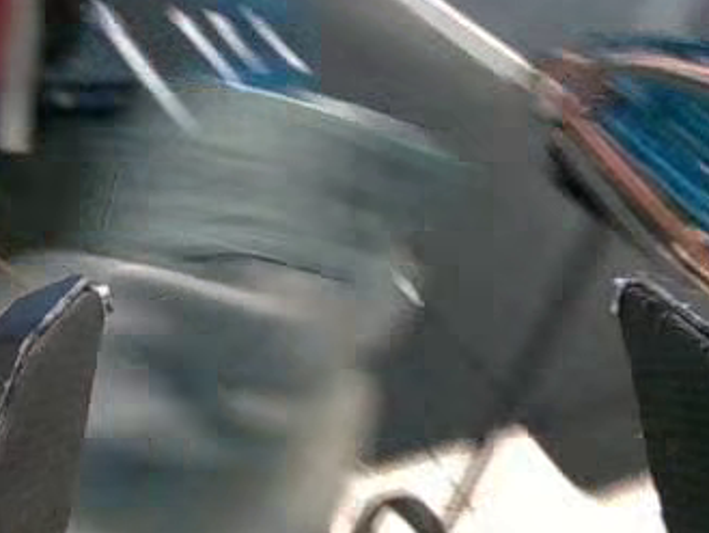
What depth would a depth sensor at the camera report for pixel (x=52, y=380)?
approximately 90 mm

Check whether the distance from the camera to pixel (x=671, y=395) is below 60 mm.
nope

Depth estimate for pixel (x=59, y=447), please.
approximately 93 mm

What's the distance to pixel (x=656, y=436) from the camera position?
approximately 104 mm

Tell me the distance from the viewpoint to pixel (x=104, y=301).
approximately 112 mm

